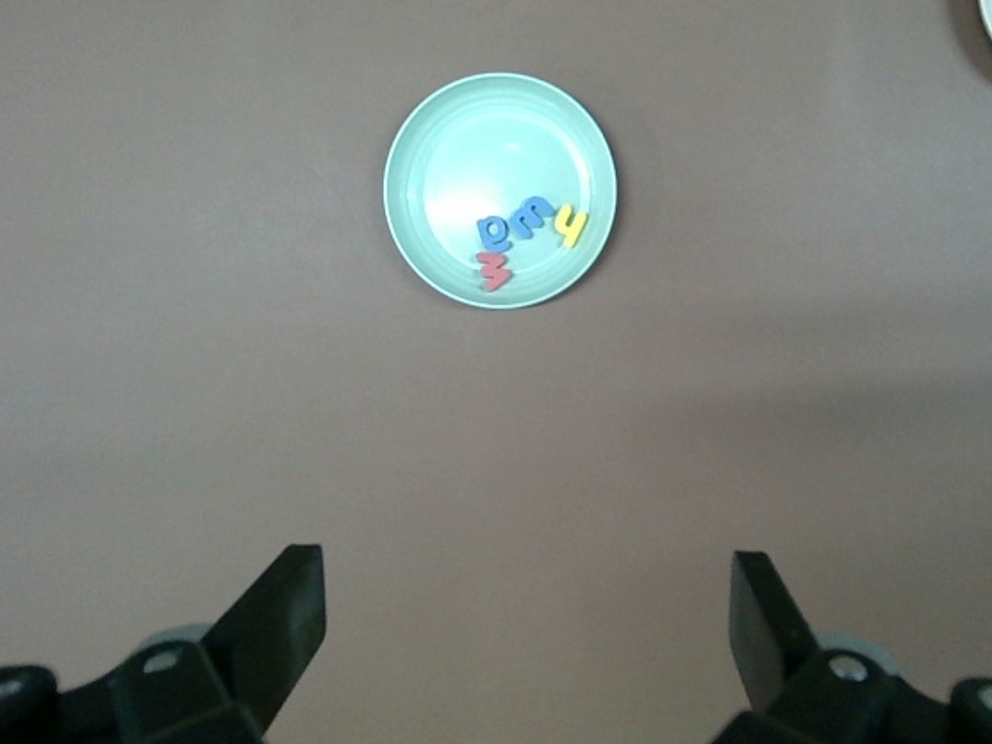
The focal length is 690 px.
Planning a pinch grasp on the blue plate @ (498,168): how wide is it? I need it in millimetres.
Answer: 199 millimetres
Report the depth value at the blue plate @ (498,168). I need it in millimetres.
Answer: 608 millimetres
